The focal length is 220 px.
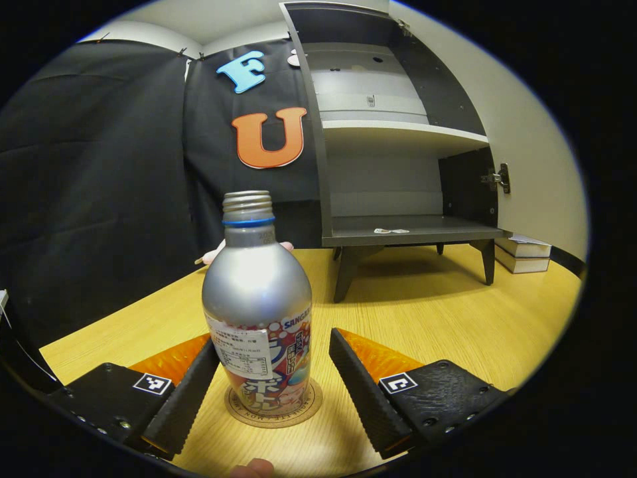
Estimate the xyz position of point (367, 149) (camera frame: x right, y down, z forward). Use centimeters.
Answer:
(11.4, -21.5, 41.4)

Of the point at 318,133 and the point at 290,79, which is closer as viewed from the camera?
the point at 318,133

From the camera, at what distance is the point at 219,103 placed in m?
0.68

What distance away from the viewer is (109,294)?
0.43m

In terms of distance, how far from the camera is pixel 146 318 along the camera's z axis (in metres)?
0.26

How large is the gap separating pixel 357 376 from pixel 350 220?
0.41 metres

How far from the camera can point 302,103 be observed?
0.67 m

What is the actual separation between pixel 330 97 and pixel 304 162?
273 millimetres

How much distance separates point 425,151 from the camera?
0.40 m

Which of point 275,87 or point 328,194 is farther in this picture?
point 275,87

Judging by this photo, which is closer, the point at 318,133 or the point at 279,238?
the point at 318,133

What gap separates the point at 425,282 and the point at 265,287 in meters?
0.41

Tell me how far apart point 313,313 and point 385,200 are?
1.203 feet

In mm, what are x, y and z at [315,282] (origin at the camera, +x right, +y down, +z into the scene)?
(-5, 108, 456)

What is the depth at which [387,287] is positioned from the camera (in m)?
0.41

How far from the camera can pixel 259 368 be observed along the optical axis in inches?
3.65

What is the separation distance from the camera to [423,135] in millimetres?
286
